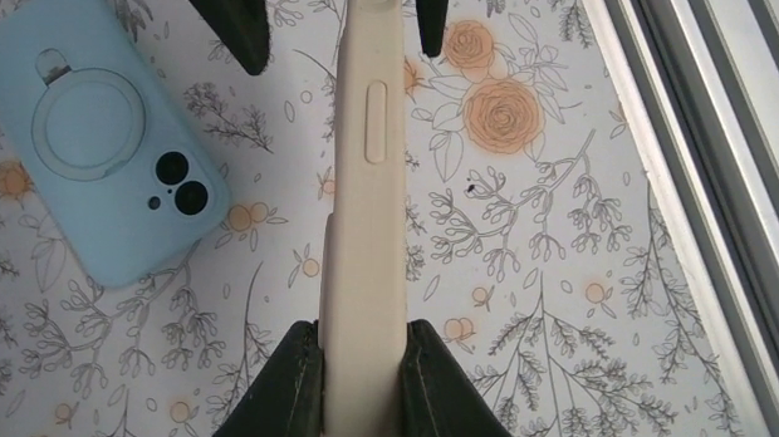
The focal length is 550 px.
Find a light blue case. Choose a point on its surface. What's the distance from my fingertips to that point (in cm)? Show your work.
Where the fingertips would meet: pixel (363, 350), depth ≈ 9.5 cm
Light blue case: pixel (97, 137), depth ≈ 26.5 cm
Ahead = object depth - fingertip depth = 26.5 - 9.5 = 17.0 cm
Right of the fingertips ≈ -12.7 cm
Down from the fingertips ≈ -4.3 cm
Straight-line distance = √(ahead² + right² + down²) = √(17.0² + (-12.7)² + (-4.3)²) = 21.7 cm
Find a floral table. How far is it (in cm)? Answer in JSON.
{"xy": [520, 232], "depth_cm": 26.4}
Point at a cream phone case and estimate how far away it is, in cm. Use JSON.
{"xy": [373, 106], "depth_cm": 9.8}
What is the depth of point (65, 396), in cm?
25.3
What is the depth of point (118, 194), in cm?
26.0
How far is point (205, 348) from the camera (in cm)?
25.6
